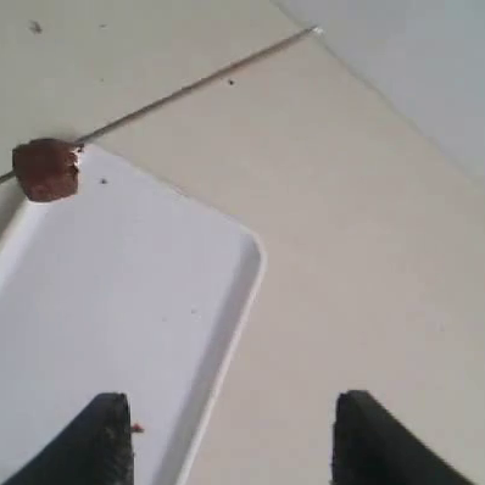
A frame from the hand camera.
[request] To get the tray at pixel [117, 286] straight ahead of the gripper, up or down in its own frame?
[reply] down
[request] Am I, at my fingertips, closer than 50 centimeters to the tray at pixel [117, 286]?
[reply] yep
